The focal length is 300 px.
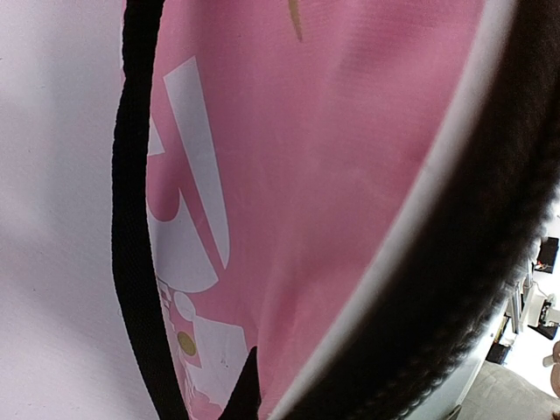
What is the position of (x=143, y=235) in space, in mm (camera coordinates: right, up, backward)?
(-75, -18, -164)

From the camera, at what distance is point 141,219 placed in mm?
164

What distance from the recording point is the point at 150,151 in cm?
15.7

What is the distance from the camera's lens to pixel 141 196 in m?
0.162

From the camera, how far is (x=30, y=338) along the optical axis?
13.7 centimetres

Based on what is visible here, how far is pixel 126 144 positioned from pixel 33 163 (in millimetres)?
60

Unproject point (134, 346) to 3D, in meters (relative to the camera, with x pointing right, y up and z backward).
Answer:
(-0.094, -0.098, -0.174)

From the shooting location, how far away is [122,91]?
0.158 meters

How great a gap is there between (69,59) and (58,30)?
24mm

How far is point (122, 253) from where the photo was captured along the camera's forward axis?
167mm

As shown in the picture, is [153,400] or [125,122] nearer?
[125,122]

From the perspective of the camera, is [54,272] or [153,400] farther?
[153,400]

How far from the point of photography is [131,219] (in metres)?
0.165

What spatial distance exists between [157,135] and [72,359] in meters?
0.160

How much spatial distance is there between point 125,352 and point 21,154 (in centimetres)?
14.5

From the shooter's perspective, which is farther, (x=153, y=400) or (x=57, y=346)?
(x=153, y=400)

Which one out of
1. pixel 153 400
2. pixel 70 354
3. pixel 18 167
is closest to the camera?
pixel 18 167

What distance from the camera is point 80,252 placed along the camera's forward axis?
15.5cm

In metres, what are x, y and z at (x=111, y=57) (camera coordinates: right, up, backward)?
(-0.100, 0.092, -0.152)

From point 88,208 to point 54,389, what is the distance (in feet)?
0.450

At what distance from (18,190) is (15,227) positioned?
0.075 feet

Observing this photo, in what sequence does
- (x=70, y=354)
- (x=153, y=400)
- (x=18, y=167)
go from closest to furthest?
(x=18, y=167)
(x=70, y=354)
(x=153, y=400)

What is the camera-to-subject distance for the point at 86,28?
5.50 inches
